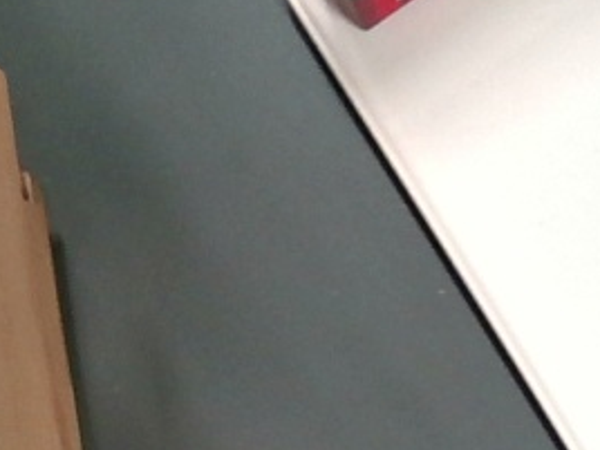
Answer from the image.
Operator: how far away is pixel (556, 439) from the camera in this shot
Answer in a sentence.
Robot: Pixel (556, 439) has a depth from the camera of 36.5 cm.
Operator: Looking at this photo, what's the depth of pixel (531, 242)? Answer in a sentence.
Robot: Pixel (531, 242) has a depth from the camera of 37.4 cm.
Operator: Pixel (200, 437) vs pixel (1, 319), which is nearer the lens? Answer in a sentence.
Robot: Weighing pixel (200, 437) against pixel (1, 319) for camera distance, the nearer is pixel (1, 319).
Operator: How far off is pixel (1, 319) from pixel (200, 437)? Answer in a sentence.
Robot: As the crow flies, pixel (200, 437) to pixel (1, 319) is 17.1 cm.
